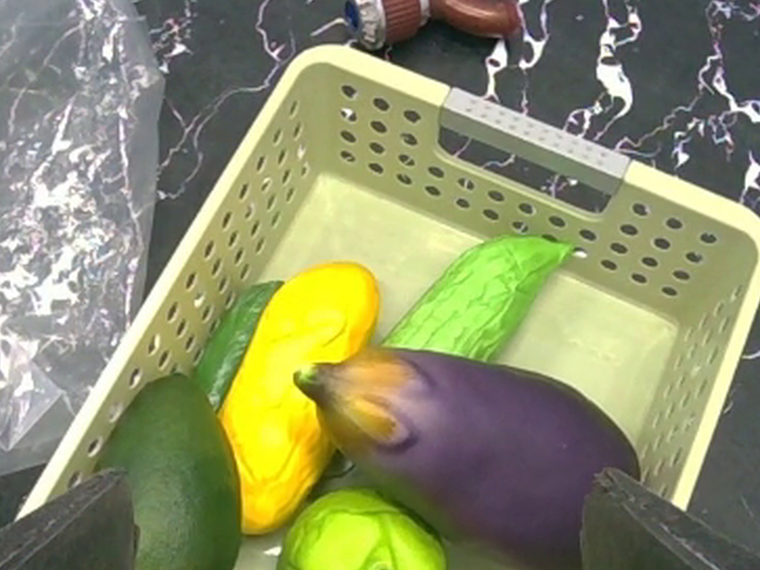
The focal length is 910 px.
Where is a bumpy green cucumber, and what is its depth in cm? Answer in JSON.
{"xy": [480, 292], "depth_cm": 38.6}
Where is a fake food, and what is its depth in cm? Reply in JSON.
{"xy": [476, 445], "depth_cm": 31.0}
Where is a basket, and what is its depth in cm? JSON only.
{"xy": [537, 130], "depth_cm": 36.8}
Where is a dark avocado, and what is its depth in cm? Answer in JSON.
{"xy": [181, 495], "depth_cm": 31.3}
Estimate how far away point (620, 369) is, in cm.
41.8
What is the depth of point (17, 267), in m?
0.407
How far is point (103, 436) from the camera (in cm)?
33.4
